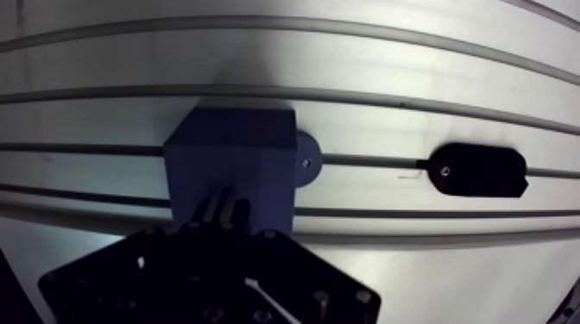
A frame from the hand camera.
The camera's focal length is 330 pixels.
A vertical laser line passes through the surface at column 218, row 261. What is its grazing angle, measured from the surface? approximately 7 degrees
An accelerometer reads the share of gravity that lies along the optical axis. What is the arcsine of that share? approximately 64 degrees
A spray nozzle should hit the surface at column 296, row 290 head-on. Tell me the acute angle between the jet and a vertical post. approximately 56 degrees
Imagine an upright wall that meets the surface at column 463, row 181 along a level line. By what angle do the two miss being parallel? approximately 76 degrees
